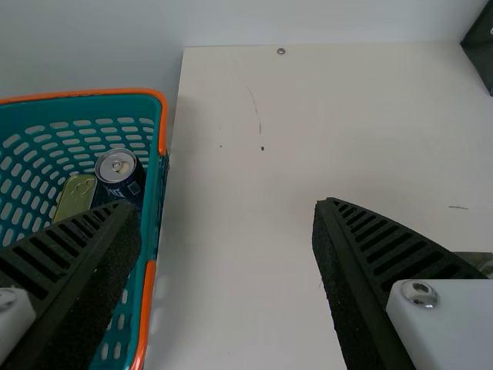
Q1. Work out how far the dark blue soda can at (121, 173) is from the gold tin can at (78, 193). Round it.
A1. ~16 centimetres

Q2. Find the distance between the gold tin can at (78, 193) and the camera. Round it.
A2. ~50 centimetres

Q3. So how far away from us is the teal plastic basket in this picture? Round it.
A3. ~47 centimetres

